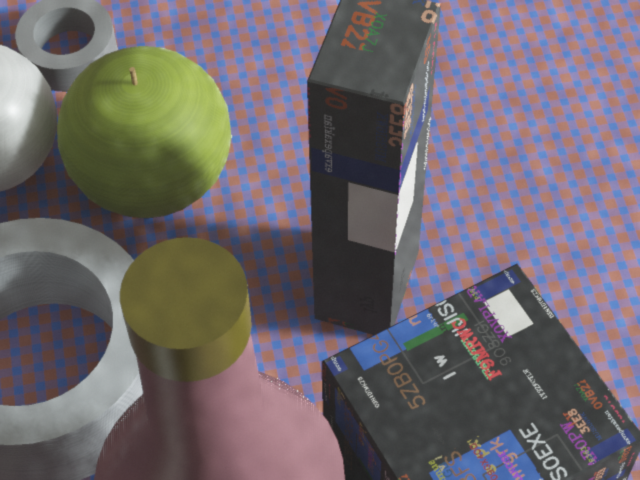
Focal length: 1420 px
The camera is separated from the box at pixel (369, 156) by 54 centimeters.
In the depth comparison of point (104, 43) and point (555, 319), the closer one is point (555, 319).
The z-distance from the camera to point (52, 29) is 76 centimeters.
In the real scene, point (135, 73) and the box at pixel (369, 156) are separated by 15 centimeters, point to point.
